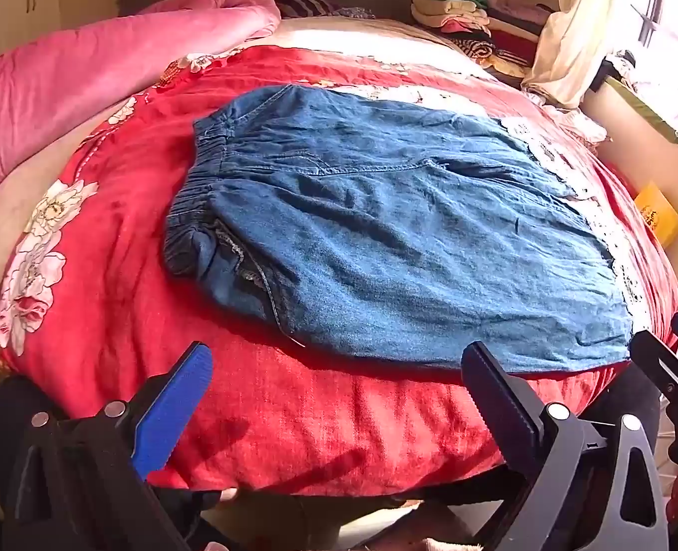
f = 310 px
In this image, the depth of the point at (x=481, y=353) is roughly 3.8 inches.
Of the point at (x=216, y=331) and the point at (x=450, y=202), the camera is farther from the point at (x=450, y=202).
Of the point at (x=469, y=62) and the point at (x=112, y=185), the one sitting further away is the point at (x=469, y=62).
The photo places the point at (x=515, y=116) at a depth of 18.6 inches.
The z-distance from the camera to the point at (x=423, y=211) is 9.5 inches.
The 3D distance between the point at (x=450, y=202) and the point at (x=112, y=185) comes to 13.1 inches.
